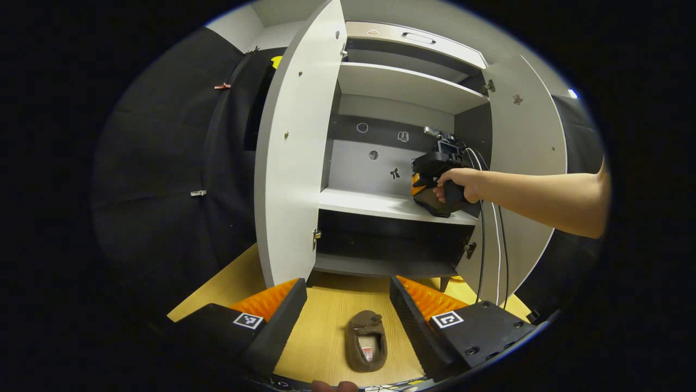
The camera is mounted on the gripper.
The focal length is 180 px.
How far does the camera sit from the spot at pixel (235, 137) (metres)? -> 0.766 metres.
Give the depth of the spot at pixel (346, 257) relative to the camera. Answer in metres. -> 0.511 metres.
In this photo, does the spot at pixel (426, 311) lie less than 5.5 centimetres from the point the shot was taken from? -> No.
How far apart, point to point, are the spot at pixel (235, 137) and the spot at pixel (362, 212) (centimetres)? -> 86.1 centimetres.
